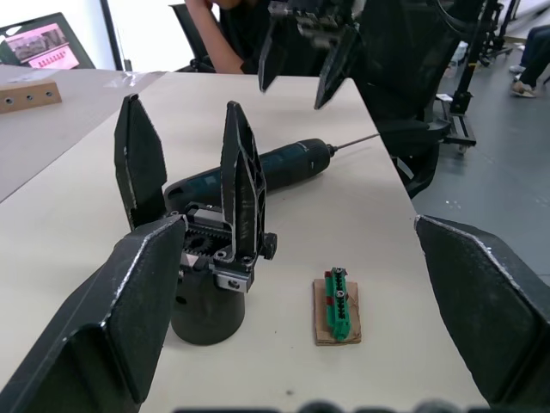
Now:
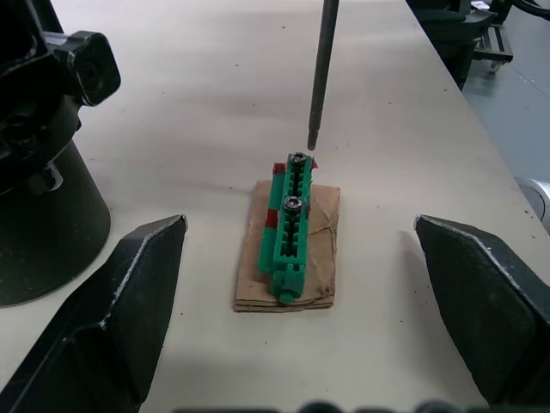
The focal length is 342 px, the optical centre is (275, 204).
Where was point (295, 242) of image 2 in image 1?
[343, 312]
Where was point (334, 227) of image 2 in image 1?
[357, 304]
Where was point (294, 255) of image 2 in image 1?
[344, 318]
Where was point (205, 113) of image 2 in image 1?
hidden
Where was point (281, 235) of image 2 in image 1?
[337, 309]
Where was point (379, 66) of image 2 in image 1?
[370, 200]
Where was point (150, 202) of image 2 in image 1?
[260, 291]
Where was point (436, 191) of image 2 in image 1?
[407, 283]
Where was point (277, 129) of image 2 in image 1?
[317, 246]
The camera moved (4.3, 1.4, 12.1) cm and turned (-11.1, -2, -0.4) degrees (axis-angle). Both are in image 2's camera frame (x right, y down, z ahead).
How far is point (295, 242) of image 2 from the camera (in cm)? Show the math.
In image 1: (343, 312)
Lens distortion: small
With the camera's turn undone = (343, 312) rotated by (11.1, 2, 0.4) degrees = (352, 244)
Disparity in x = 352 - 295 = 57 px
Pixels from centre = 352 - 275 = 77 px
Depth = (focal length * move right - pixels from centre * move ahead) / disparity = (342 * 4.3 - 77 * 12.1) / 57 = (1470.6 - 931.7) / 57 = 538.9 / 57 = 9.5 cm
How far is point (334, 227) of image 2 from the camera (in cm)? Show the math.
In image 1: (357, 304)
Lens distortion: small
With the camera's turn undone = (357, 304) rotated by (11.1, 2, 0.4) degrees = (366, 236)
Disparity in x = 366 - 334 = 32 px
Pixels from centre = 366 - 275 = 91 px
Depth = (focal length * move right - pixels from centre * move ahead) / disparity = (342 * 4.3 - 91 * 12.1) / 32 = (1470.6 - 1101.1) / 32 = 369.5 / 32 = 11.5 cm
